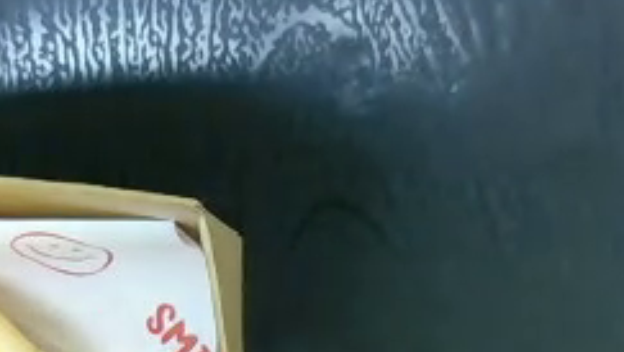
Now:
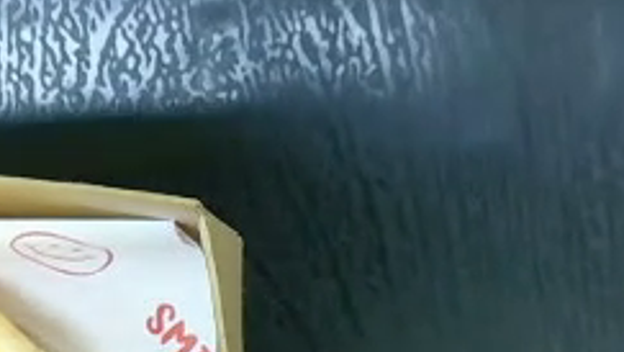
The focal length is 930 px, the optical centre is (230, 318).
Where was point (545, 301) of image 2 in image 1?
[623, 266]
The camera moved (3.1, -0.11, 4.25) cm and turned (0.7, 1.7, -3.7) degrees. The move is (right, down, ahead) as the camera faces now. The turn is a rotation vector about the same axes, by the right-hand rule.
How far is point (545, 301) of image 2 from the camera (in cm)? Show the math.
Match in image 1: (623, 266)
Lens distortion: too large to triangulate
Estimated depth ≈ 20.6 cm
